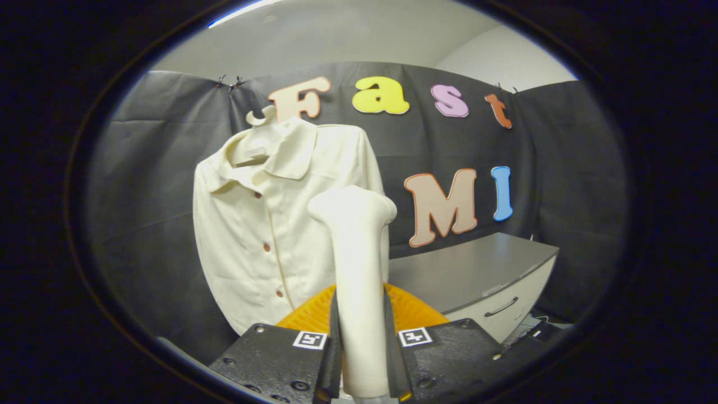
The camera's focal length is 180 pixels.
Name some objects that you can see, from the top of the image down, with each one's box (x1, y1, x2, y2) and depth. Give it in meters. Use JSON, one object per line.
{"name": "yellow letter a", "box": [352, 76, 409, 114], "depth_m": 0.621}
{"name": "cream button shirt", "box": [193, 118, 383, 334], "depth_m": 0.274}
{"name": "blue letter I", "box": [491, 166, 513, 221], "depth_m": 0.707}
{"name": "brown letter M", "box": [404, 169, 477, 247], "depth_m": 0.674}

